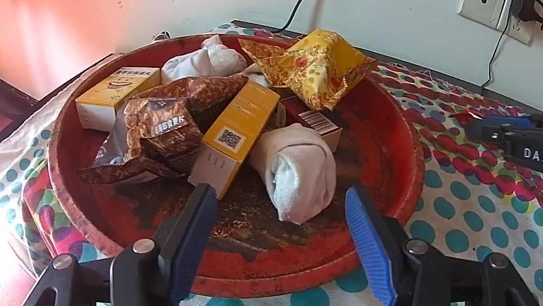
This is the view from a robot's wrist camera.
Q: Any idea how far the brown snack bag seen at 161,130 is from the rolled white sock seen at 294,168? I need it in cm. Just the number.
A: 8
Q: Any idea how far the yellow box seen at 237,130 is from the polka-dot cloth seen at 498,225? I need it in cm. Just the number.
A: 26
Q: Any idea how far the tray seen at 403,144 is from the yellow wrapper seen at 313,68? I need it in cm. Just the number.
A: 11
Q: Quick one: depth of the polka-dot cloth seen at 498,225? I need it in cm. Just the number.
A: 21
Q: how wide the rolled white sock seen at 294,168 is? I need it in cm. Just the number.
A: 5
Q: what is distance of the rolled white sock seen at 294,168 to the camera
I need it in cm. Just the number.
A: 17
